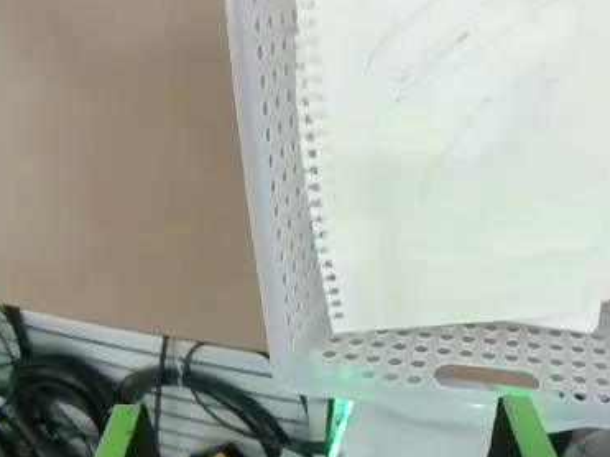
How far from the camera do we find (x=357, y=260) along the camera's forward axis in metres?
0.310

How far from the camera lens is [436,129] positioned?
0.917 ft

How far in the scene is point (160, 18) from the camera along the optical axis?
31.5 centimetres

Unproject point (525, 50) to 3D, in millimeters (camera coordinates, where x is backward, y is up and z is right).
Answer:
(-257, 85, 100)

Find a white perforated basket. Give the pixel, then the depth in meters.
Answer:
[482,360], 0.294 meters

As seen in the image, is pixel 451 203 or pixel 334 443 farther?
pixel 334 443

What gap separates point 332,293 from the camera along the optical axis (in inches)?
12.57

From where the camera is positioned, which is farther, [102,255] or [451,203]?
[102,255]

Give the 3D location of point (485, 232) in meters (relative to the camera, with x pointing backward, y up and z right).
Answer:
(-0.295, -0.001, 0.092)

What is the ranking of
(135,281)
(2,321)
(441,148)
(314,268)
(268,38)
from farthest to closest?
(2,321) → (135,281) → (314,268) → (441,148) → (268,38)

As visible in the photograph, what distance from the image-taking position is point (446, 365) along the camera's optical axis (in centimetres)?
29.6

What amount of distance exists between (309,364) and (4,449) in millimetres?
729

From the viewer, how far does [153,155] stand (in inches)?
13.92

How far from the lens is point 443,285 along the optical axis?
310 mm

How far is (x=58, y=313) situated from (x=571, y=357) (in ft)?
1.222

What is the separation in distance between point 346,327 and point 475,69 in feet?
0.500

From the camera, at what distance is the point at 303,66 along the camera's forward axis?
0.894ft

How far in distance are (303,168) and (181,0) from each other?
11.6cm
